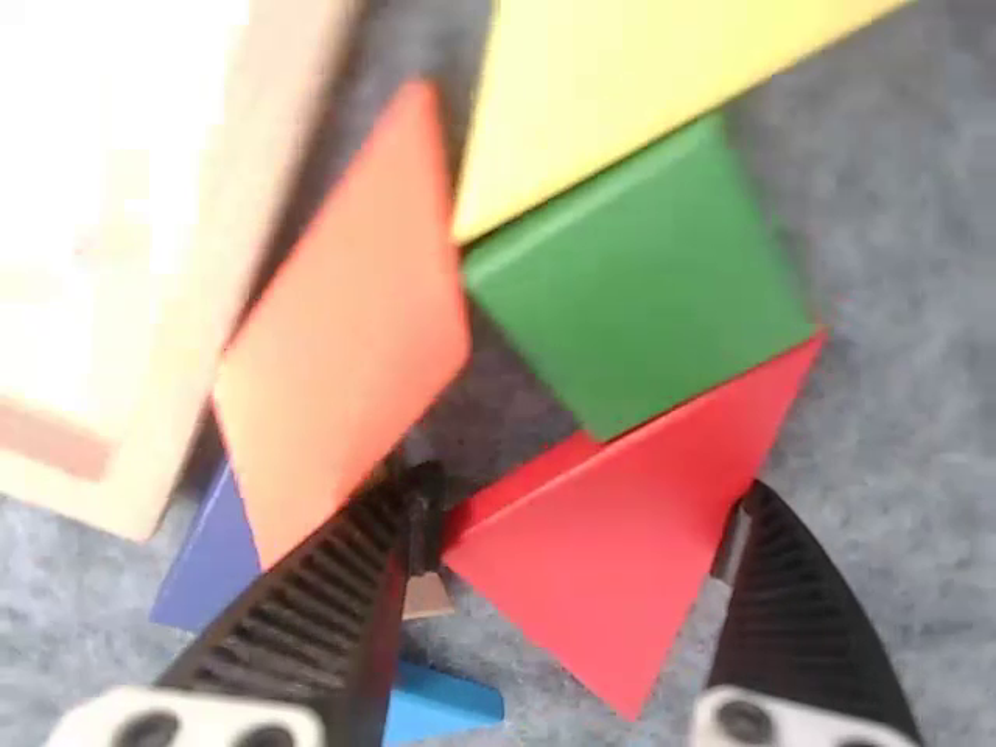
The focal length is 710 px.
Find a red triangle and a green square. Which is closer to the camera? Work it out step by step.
Red triangle: pixel (624, 570), depth ≈ 11.7 cm
Green square: pixel (637, 296), depth ≈ 8.8 cm
Compare the depths: 8.8 < 11.7
Answer: green square
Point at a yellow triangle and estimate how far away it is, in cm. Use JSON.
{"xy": [654, 80], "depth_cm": 7.4}
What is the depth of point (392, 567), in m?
0.101
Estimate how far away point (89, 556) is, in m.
0.137
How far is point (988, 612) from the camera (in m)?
0.129
